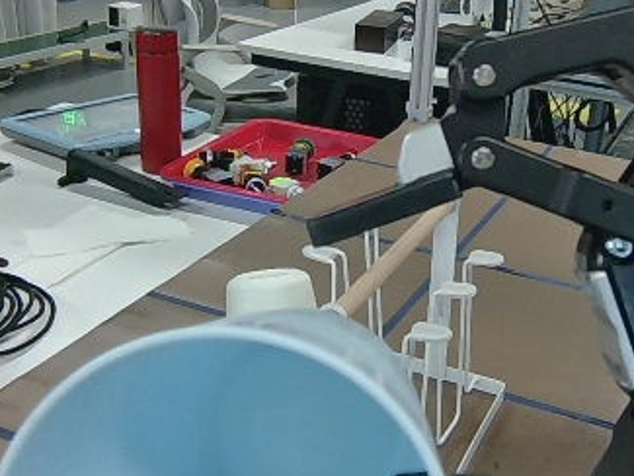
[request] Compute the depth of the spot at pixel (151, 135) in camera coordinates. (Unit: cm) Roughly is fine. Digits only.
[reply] 140
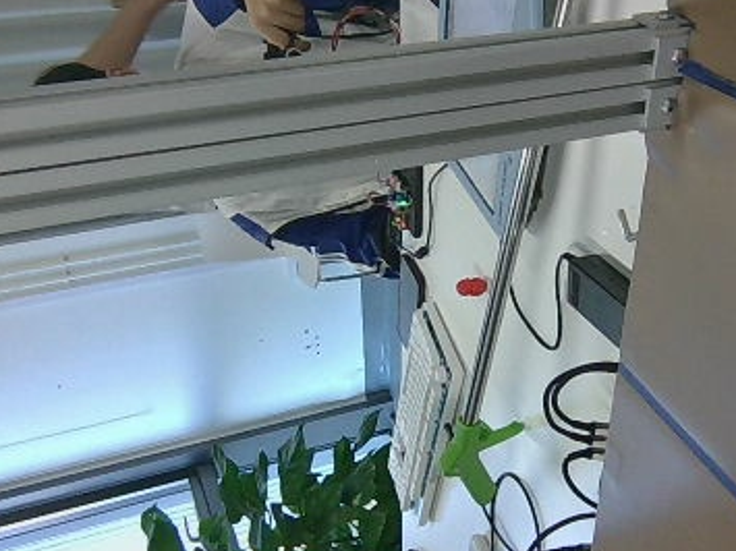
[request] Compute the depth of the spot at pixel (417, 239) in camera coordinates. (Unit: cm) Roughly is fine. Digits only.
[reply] 131
